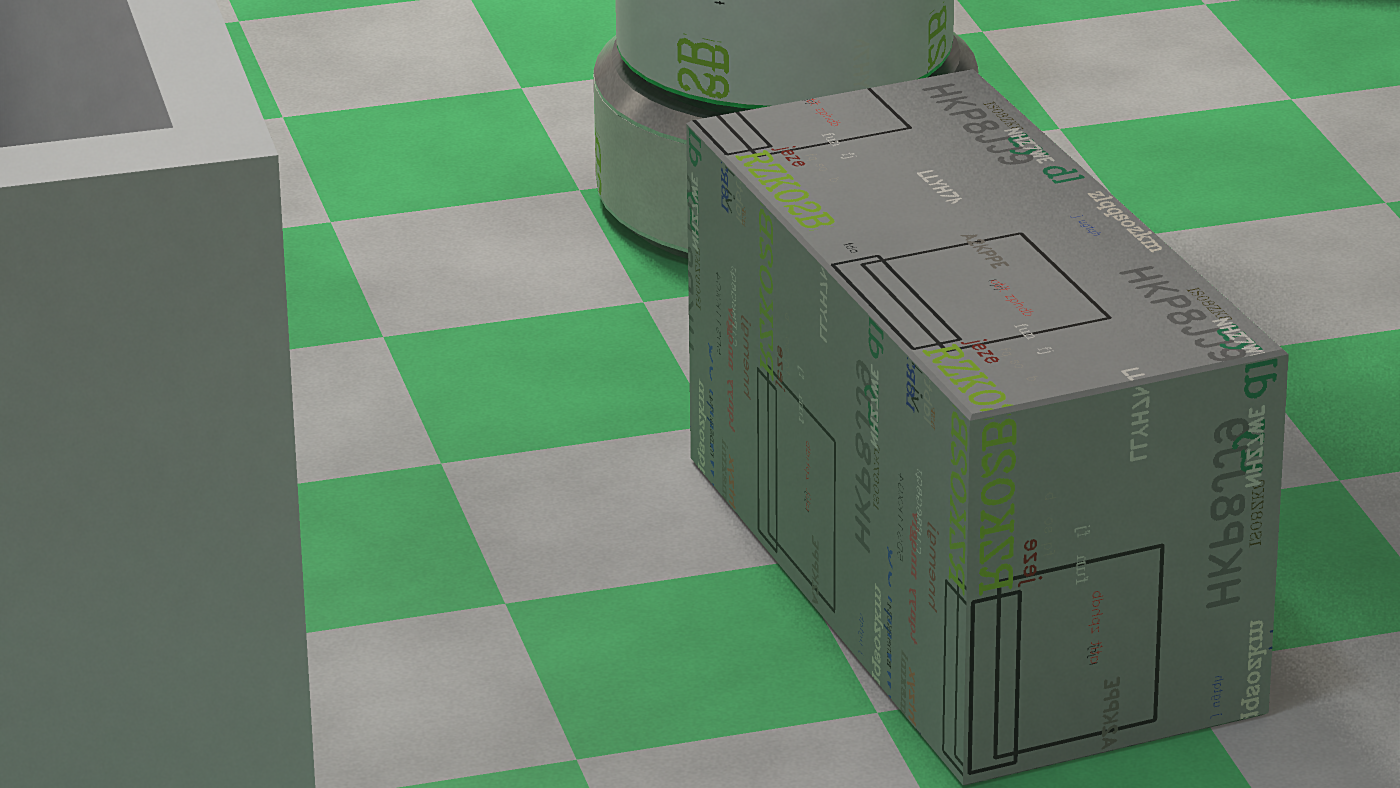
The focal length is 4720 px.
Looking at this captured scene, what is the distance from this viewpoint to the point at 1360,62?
1.117m

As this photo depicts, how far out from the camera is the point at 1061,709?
2.774 feet

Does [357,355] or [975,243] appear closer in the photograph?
[975,243]

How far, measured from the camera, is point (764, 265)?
35.02 inches

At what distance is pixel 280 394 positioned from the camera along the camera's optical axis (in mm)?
704

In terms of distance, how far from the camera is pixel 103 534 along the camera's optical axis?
2.321ft

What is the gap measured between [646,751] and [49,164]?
21.7 centimetres

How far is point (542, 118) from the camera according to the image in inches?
43.10

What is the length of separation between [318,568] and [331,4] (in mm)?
271

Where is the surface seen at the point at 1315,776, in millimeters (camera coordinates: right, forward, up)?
(111, 848, -69)

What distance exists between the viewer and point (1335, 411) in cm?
96.7

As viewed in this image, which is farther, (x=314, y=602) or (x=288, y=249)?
(x=288, y=249)

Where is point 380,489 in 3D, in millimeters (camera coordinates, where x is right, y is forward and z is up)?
(-64, 943, -19)

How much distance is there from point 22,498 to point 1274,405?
24.2cm

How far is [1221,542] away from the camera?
843mm

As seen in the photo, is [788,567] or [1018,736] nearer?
[1018,736]

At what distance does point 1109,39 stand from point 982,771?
32.7 cm

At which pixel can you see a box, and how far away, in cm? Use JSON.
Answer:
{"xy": [984, 422], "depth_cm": 81.1}
